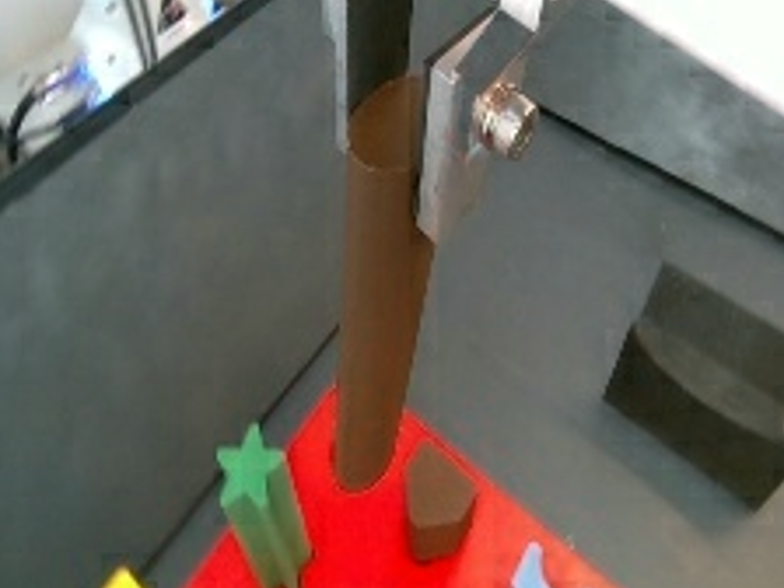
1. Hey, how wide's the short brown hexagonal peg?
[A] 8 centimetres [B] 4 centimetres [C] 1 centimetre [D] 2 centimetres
B
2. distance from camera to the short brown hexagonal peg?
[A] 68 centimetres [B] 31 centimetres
B
